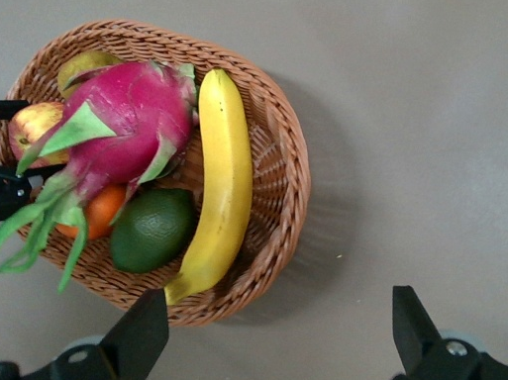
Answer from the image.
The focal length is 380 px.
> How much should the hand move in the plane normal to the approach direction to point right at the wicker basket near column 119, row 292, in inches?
It's 6.0in left and 3.2in down.
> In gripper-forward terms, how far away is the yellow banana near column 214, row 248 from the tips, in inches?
I'd say 5.8in.
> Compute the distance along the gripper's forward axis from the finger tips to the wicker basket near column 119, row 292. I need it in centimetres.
About 16.6cm along the axis.
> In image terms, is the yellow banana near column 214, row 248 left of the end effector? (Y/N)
Y.
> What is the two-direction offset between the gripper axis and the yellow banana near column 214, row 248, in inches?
You'd move 2.5in left and 1.3in down.
